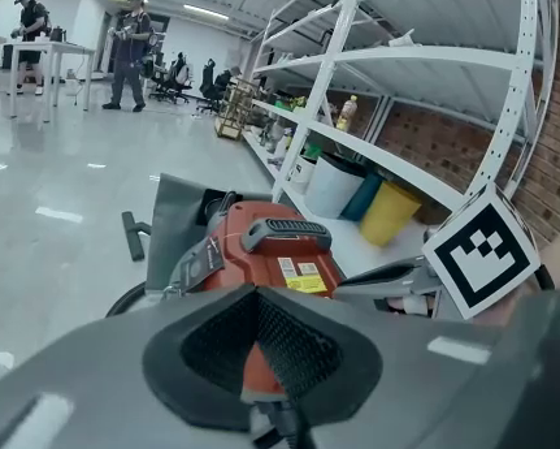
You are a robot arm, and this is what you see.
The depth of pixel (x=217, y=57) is 420 cm.
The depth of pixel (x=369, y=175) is 94 cm.
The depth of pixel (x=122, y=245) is 61 cm.
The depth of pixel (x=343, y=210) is 111 cm.
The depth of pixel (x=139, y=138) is 141 cm.
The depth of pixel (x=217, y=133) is 235 cm.
